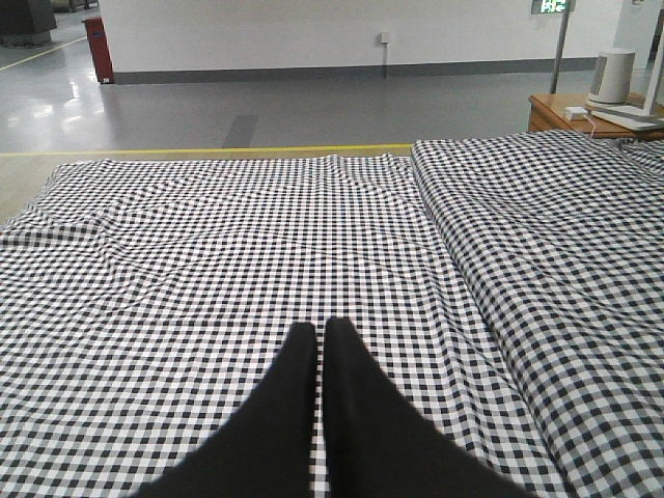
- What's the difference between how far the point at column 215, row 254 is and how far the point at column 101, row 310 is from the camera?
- 146 mm
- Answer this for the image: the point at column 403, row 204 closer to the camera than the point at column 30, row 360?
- no
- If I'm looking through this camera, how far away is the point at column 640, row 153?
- 1324 mm
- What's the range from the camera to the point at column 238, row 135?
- 3352 mm
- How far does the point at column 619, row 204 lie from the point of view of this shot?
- 972 mm
